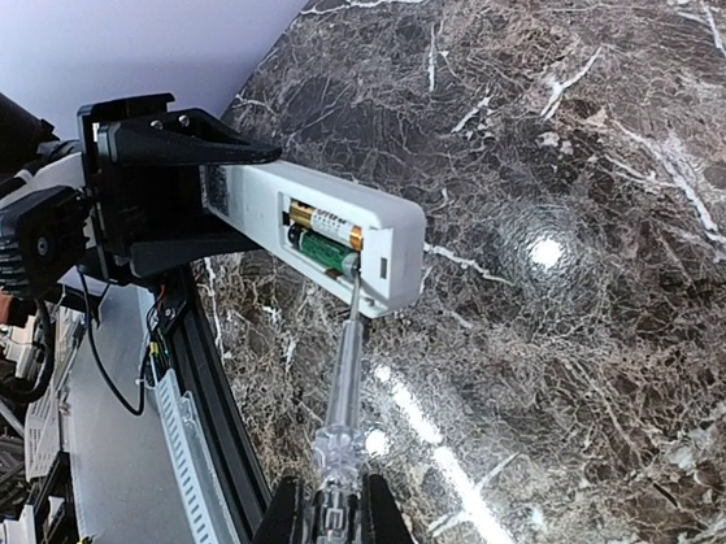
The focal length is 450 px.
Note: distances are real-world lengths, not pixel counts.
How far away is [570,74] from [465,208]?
0.402 ft

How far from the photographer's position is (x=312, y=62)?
49.8cm

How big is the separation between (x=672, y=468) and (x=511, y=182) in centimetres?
19.4

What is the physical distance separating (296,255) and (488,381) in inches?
5.50

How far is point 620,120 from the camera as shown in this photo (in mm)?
233

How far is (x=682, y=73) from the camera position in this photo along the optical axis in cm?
20.9

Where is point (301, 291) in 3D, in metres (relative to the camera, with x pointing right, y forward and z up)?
(-0.052, 0.374, -0.017)

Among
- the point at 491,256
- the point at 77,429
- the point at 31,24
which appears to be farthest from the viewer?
the point at 77,429

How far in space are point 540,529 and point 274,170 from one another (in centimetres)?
21.8

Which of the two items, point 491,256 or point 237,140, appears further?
point 491,256

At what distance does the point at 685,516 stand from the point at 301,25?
0.66 metres

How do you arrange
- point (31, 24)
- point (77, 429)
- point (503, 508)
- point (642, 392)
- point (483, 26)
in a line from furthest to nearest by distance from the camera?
1. point (77, 429)
2. point (31, 24)
3. point (483, 26)
4. point (503, 508)
5. point (642, 392)

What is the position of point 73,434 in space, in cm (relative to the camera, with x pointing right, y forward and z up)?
(-54.1, 67.8, -31.1)

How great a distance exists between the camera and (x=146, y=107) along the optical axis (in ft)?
0.68

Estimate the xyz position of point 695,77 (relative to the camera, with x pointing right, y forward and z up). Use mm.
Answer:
(206, 203, 117)

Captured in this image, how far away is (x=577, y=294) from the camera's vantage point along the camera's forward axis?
0.23 m

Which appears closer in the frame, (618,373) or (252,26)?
(618,373)

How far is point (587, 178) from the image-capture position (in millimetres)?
239

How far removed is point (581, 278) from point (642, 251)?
38 millimetres

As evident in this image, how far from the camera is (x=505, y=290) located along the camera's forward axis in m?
0.26

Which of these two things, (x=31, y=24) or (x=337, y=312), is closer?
(x=337, y=312)

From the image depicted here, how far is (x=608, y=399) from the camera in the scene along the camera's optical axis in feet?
0.65

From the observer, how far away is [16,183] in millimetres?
151
